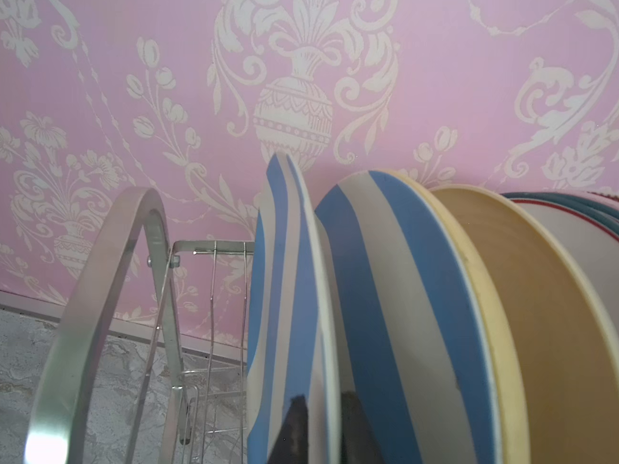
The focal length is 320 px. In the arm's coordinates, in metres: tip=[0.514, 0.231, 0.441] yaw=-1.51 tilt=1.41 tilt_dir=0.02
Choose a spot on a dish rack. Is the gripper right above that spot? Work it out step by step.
Dish rack: pixel (52, 443)
Where the gripper would land: (319, 412)
Gap right in the picture ≈ -0.076 m
Gap up in the picture ≈ -0.003 m
Picture right, in the arm's axes = (cos(yaw), sin(yaw)) = (cos(-1.51), sin(-1.51)) = (0.061, -0.998)
Picture up, in the arm's axes = (-sin(yaw), cos(yaw)) = (0.998, 0.061)
Move = gap right × picture right + gap up × picture up = -0.076 × (0.061, -0.998) + (-0.003) × (0.998, 0.061) = (-0.008, 0.076) m
New position = tip + move = (0.514, 0.231) + (-0.008, 0.076) = (0.506, 0.307) m
Length of the move = √((-0.008)² + 0.076²) = 0.076 m
Lined up (within 0.02 m)? 0.076 ≥ 0.02, so no
